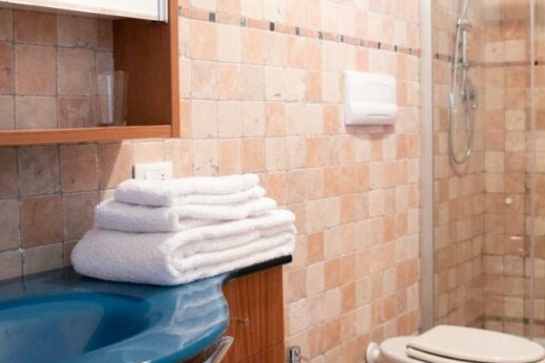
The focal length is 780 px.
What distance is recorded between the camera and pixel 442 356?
7.97ft

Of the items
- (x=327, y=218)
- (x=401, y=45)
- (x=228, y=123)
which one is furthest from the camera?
(x=401, y=45)

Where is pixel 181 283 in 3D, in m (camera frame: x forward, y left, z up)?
(1.42, 0.16, -0.18)

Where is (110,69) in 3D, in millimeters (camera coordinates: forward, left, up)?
(1671, 338, 236)

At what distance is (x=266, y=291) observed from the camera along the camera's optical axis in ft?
5.54

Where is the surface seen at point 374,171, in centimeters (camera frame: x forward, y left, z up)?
(265, -35, 3)

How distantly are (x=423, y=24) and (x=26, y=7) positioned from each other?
6.13ft

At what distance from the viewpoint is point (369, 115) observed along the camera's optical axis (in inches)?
100

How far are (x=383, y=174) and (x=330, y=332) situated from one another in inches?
23.8

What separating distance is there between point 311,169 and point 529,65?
1.12 metres

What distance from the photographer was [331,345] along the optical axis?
2.43 metres

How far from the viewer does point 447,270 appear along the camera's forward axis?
305 centimetres

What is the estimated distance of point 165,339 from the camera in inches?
42.2

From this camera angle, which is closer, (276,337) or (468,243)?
(276,337)

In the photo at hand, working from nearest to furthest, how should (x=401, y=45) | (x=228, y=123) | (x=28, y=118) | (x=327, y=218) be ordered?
(x=28, y=118)
(x=228, y=123)
(x=327, y=218)
(x=401, y=45)

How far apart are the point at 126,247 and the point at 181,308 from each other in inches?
9.3

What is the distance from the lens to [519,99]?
294cm

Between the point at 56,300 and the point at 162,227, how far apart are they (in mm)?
216

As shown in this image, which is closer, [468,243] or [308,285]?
[308,285]

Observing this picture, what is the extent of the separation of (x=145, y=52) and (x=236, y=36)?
0.41 meters

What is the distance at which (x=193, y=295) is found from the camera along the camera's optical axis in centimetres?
135

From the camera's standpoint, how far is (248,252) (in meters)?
1.58

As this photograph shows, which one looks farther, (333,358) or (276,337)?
(333,358)
